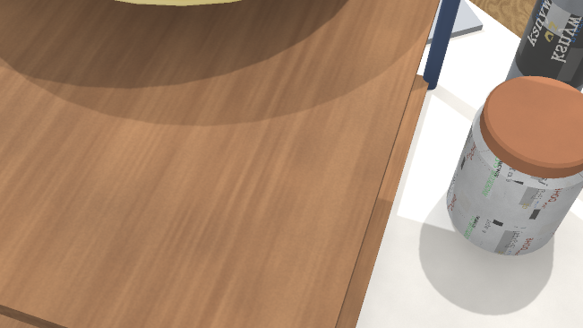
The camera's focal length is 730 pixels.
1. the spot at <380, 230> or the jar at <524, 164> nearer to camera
jar at <524, 164>
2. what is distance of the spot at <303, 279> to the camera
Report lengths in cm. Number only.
21.8
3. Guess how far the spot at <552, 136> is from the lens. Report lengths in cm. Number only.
46.0
